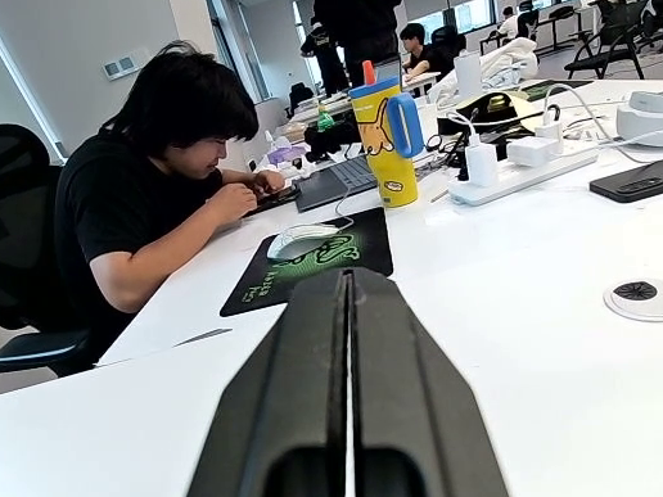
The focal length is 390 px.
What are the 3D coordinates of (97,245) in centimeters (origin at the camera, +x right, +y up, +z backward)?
(-42.6, 0.4, -72.4)

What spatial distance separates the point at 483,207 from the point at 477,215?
0.090 feet

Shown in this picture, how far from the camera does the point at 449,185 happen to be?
2.157ft

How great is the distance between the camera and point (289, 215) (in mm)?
862

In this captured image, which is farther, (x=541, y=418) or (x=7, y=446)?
(x=7, y=446)

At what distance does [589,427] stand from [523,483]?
5.6 centimetres

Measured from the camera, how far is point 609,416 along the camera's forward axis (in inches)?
9.16

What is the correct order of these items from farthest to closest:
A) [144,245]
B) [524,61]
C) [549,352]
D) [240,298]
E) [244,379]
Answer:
[524,61], [144,245], [240,298], [549,352], [244,379]

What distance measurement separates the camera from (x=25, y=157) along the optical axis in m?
1.103

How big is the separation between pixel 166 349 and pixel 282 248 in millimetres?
230

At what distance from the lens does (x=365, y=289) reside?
0.259ft

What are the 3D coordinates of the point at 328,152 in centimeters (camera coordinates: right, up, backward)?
(-1.0, 32.2, -130.5)

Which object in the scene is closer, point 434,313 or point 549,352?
point 549,352

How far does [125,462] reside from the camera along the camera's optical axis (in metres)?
0.326

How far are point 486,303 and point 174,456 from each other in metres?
0.303

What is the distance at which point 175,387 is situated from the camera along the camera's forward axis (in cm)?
40.2

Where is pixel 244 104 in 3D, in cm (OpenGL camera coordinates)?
(-19.6, 32.6, -89.2)

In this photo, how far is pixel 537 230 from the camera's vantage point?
18.39 inches

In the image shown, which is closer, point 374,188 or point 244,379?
point 244,379

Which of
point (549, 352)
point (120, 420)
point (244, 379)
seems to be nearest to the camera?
point (244, 379)

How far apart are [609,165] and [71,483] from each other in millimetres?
748

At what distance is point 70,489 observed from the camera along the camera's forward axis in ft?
1.039

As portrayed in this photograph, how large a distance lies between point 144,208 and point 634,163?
2.783 feet
